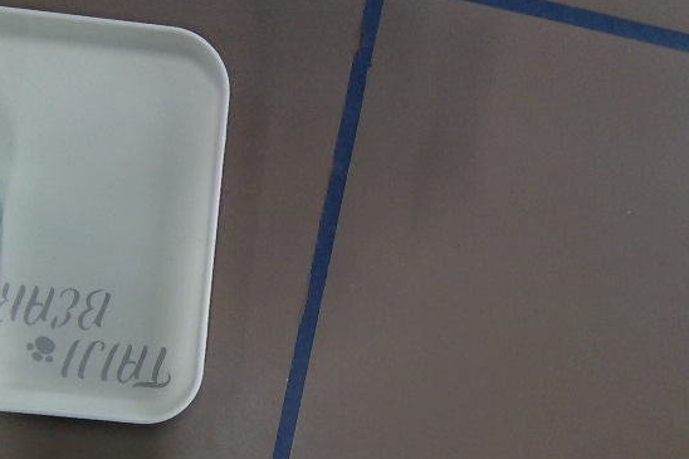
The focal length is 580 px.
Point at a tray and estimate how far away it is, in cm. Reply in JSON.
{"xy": [92, 118], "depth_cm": 32.9}
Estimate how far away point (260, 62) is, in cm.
33.1
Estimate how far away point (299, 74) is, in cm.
33.3
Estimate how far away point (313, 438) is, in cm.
35.7
